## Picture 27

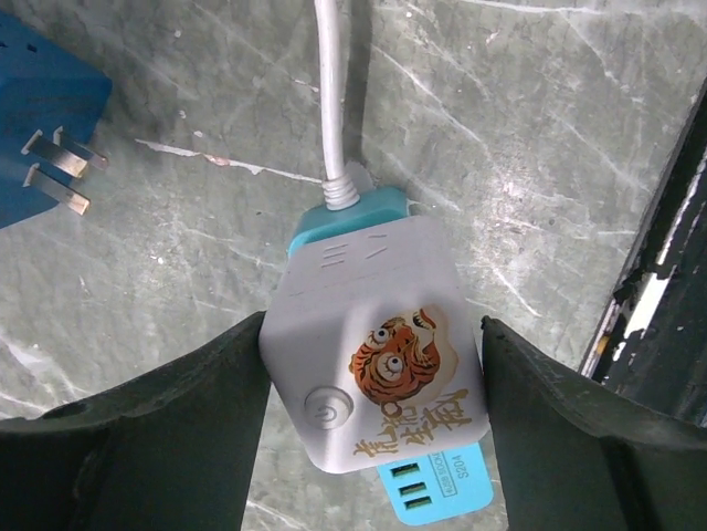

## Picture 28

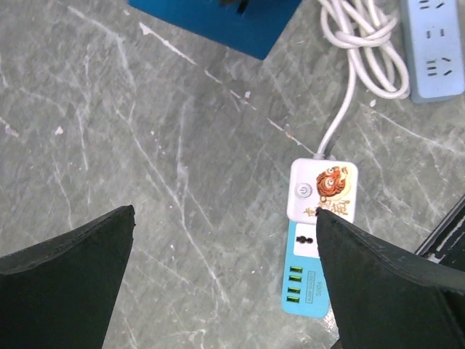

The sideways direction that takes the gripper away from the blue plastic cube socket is left.
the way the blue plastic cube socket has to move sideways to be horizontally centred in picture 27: right.
